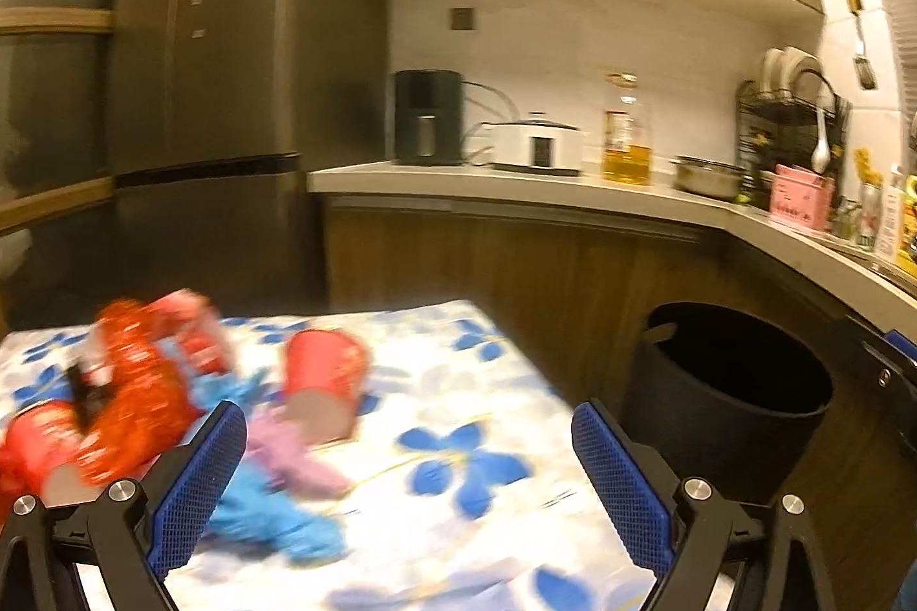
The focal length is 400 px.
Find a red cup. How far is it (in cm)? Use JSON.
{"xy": [326, 363], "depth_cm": 29.5}
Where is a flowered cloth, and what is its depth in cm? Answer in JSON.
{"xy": [484, 584], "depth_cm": 17.8}
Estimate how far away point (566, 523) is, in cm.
21.7
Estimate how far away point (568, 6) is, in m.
1.03
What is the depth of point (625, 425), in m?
0.33
